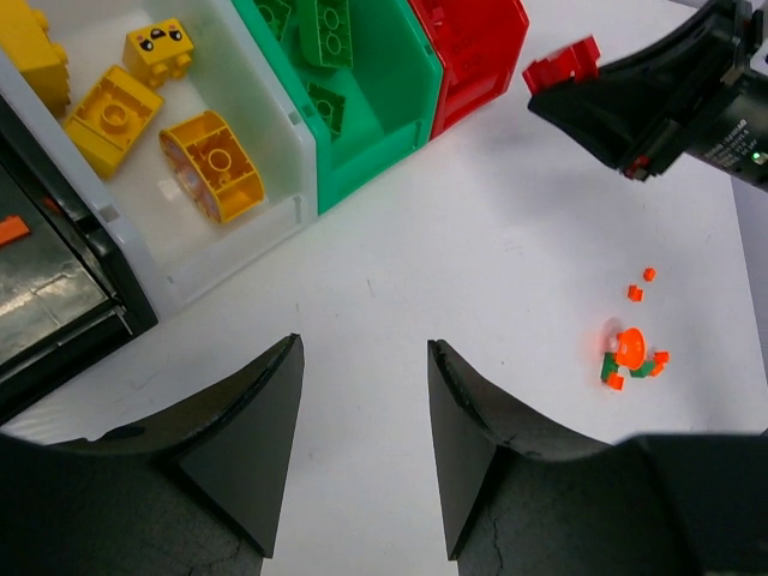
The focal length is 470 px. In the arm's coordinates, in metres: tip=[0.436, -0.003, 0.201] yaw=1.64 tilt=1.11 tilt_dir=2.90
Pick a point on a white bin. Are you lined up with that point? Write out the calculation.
White bin: pixel (180, 243)
Spot straight below the gripper: (222, 350)
Error right in the image ≈ -0.031 m
Error up in the image ≈ 0.066 m
Image right, in the arm's axes = (cos(yaw), sin(yaw)) = (cos(1.64), sin(1.64)) = (-0.069, 0.998)
Image up, in the arm's axes = (-sin(yaw), cos(yaw)) = (-0.998, -0.069)
Move = error right × image right + error up × image up = -0.031 × (-0.069, 0.998) + 0.066 × (-0.998, -0.069) = (-0.064, -0.035) m
Target = tip + move = (0.436, -0.003) + (-0.064, -0.035) = (0.372, -0.038) m
Length of the move = √((-0.064)² + (-0.035)²) = 0.073 m
Lined up (within 0.02 m)? 0.073 ≥ 0.02, so no
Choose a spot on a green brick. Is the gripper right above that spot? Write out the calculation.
Green brick: pixel (324, 18)
Spot straight below the gripper: (222, 350)
Error right in the image ≈ 0.042 m
Error up in the image ≈ 0.224 m
Image right, in the arm's axes = (cos(yaw), sin(yaw)) = (cos(1.64), sin(1.64)) = (-0.069, 0.998)
Image up, in the arm's axes = (-sin(yaw), cos(yaw)) = (-0.998, -0.069)
Move = error right × image right + error up × image up = 0.042 × (-0.069, 0.998) + 0.224 × (-0.998, -0.069) = (-0.226, 0.026) m
Target = tip + move = (0.436, -0.003) + (-0.226, 0.026) = (0.210, 0.023) m
Length of the move = √((-0.226)² + 0.026²) = 0.227 m
Lined up (within 0.02 m)? 0.227 ≥ 0.02, so no
